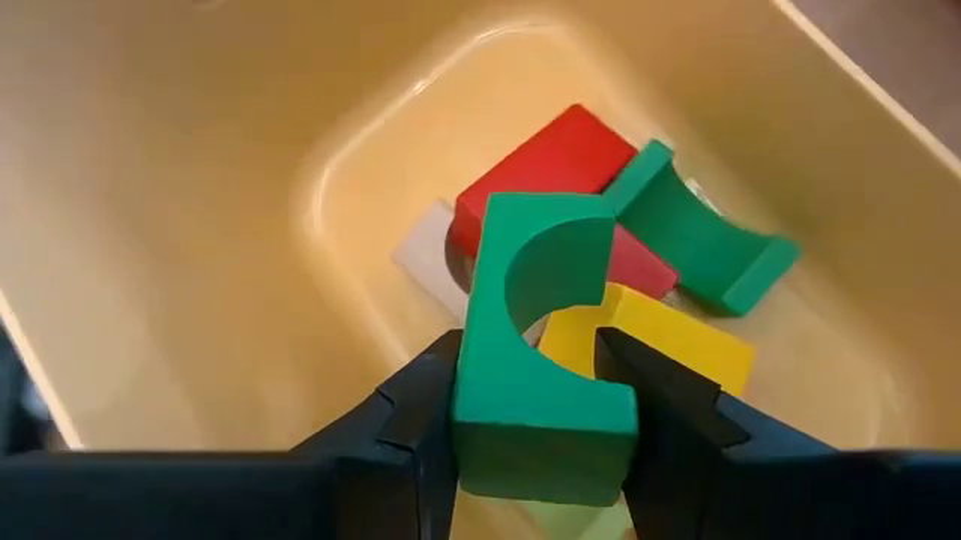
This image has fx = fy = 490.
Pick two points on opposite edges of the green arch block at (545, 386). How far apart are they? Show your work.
Actual span ~ 6.3 cm
Endpoints: (545, 194), (545, 500)
Apparent span = 500 - 194 = 306 px
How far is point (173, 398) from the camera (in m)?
0.119
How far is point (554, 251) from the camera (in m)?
0.109
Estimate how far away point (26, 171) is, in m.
0.118
